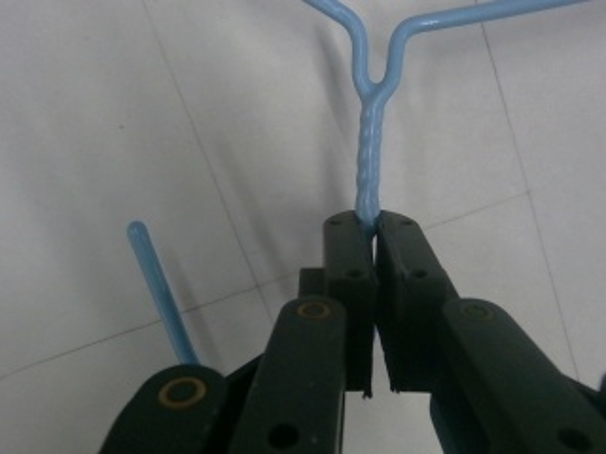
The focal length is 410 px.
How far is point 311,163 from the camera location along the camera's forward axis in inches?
5.01

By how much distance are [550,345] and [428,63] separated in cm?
10.3

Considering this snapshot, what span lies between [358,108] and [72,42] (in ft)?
0.281

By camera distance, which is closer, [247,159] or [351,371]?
[351,371]

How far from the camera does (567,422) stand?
0.045 meters

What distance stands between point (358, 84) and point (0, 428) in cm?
16.3

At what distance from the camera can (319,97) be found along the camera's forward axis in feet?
0.406

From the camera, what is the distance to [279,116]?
125 millimetres

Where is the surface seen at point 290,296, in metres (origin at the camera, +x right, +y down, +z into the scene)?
(-0.004, 0.023, 0.135)

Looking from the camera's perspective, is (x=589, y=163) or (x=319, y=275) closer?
(x=319, y=275)

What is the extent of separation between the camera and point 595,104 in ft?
0.398

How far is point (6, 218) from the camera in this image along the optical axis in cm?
13.3

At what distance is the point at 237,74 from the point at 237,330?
3.18 inches

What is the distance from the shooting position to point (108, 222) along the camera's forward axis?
133 millimetres

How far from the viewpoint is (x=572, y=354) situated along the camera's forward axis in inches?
5.37

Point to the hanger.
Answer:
(368, 161)

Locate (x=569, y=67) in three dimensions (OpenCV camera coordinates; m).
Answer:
(0.081, -0.049, 0.119)
